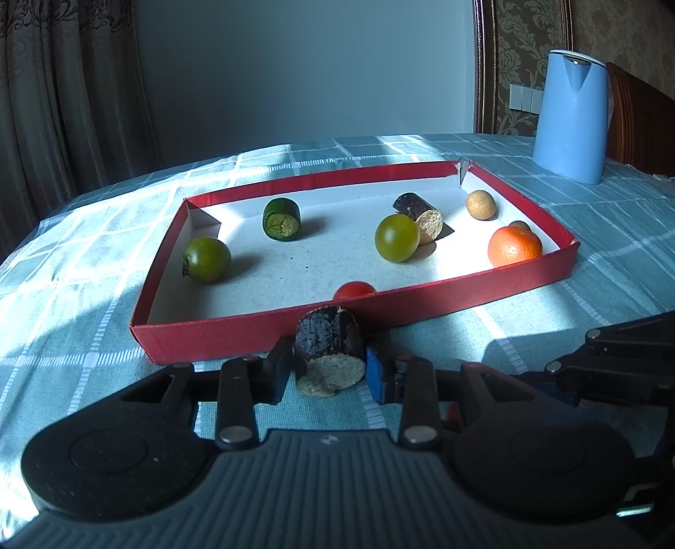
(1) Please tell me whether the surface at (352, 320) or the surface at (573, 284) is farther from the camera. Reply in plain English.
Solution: I think the surface at (573, 284).
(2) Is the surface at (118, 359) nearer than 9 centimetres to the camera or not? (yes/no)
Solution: No
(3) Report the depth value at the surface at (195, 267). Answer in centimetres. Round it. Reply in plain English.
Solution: That's 21 centimetres.
